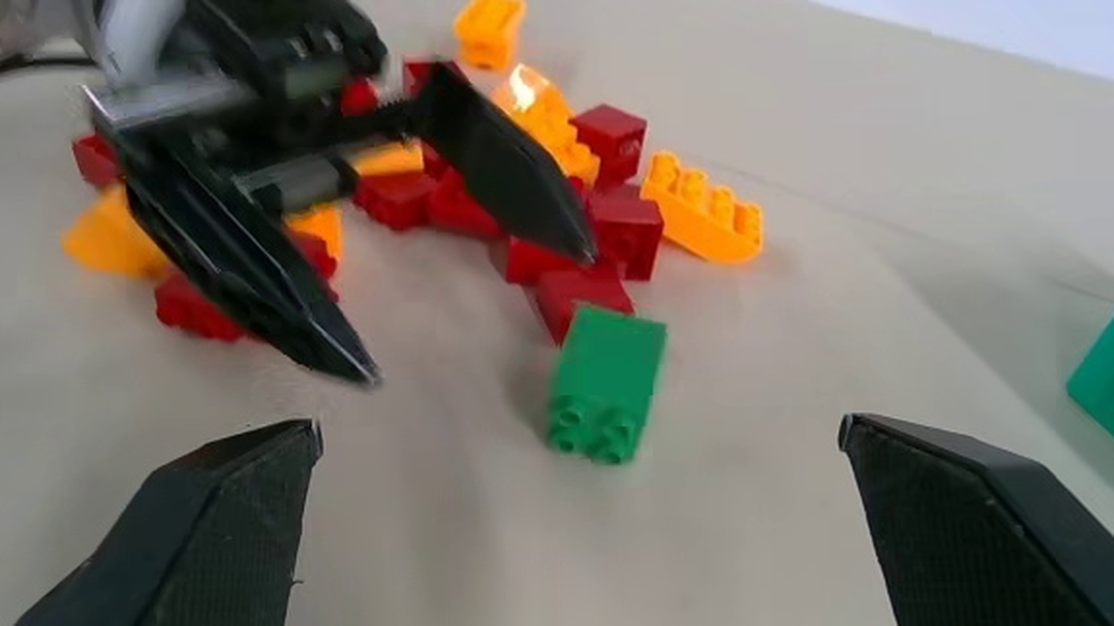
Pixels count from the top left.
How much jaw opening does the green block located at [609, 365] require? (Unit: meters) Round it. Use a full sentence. The width across the green block located at [609, 365] works out to 0.03 m.
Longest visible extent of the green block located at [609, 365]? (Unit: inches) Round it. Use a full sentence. Along its longest axis, the green block located at [609, 365] measures 2 in.
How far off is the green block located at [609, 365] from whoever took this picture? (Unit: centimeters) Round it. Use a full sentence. From where the picture was taken, the green block located at [609, 365] is about 25 cm away.
